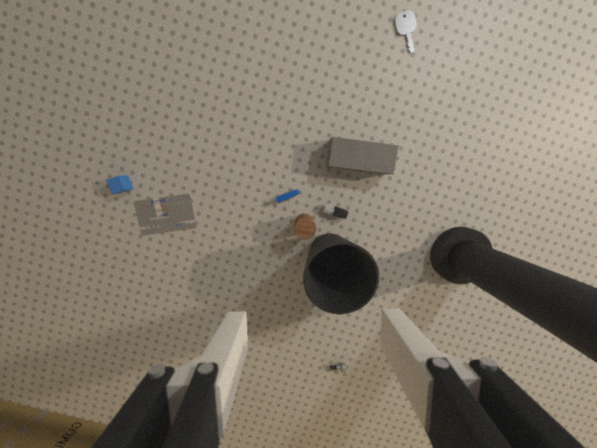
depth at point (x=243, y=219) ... 41.2 cm.
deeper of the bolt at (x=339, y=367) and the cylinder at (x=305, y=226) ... The bolt.
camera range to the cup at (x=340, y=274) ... 40.7 cm.
